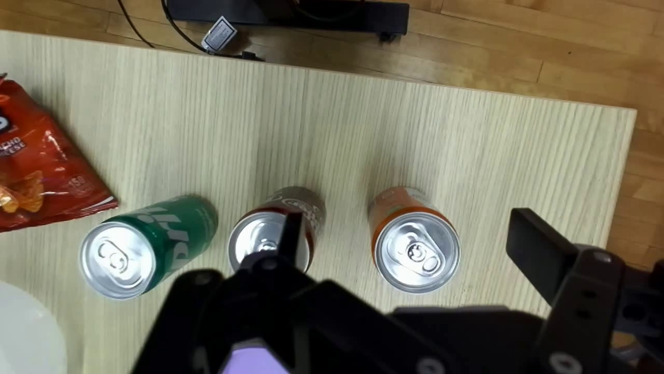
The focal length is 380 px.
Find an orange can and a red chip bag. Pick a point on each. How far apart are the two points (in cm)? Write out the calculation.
Orange can: pixel (416, 248), depth: about 23.5 cm
Red chip bag: pixel (54, 191), depth: about 32.5 cm
Gap in the image plane: about 29.2 cm
Depth gap = 32.5 - 23.5 = 9.0 cm
Total distance = sqrt(gap in the image plane^2 + depth gap^2) = sqrt(29.2^2 + 9.0^2) = 30.6 cm
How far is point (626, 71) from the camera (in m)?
1.003
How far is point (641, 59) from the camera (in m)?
0.996
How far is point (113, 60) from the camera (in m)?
0.341
